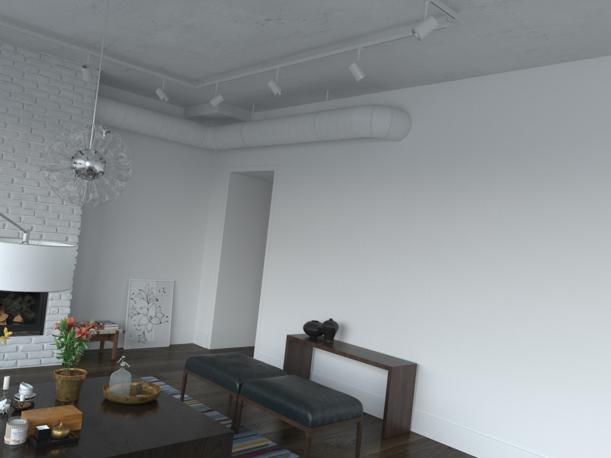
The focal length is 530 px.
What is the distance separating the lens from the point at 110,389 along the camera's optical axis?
11.7ft

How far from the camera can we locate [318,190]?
19.6 ft

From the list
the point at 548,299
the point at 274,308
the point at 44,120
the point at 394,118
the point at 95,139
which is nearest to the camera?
the point at 95,139

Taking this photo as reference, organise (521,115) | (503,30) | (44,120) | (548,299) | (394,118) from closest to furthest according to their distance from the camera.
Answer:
(503,30), (548,299), (521,115), (394,118), (44,120)

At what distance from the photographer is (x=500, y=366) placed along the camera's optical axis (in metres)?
4.28

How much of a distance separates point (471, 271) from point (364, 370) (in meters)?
1.52

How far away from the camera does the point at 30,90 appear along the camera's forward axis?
5.30 meters

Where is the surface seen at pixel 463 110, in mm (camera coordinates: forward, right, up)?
(4748, 1421, 1068)

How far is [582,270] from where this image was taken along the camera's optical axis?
154 inches

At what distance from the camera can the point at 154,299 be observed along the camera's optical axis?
6.98 metres

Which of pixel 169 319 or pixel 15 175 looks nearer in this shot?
pixel 15 175

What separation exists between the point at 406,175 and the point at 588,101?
169 centimetres

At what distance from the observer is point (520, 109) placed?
437cm

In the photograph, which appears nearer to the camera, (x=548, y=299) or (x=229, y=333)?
(x=548, y=299)

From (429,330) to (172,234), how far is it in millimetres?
3861

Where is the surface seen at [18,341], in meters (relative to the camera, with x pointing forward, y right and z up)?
(5.37, -2.92, -1.14)

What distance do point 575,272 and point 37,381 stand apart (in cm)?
483

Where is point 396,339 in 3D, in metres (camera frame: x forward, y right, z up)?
(5.03, 0.87, -1.05)

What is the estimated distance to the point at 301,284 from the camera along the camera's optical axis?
6.04 metres

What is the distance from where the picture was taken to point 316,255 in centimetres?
591

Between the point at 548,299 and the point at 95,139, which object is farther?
the point at 548,299

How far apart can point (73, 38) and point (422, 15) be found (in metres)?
3.20

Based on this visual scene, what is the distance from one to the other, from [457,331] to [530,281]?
0.78 metres
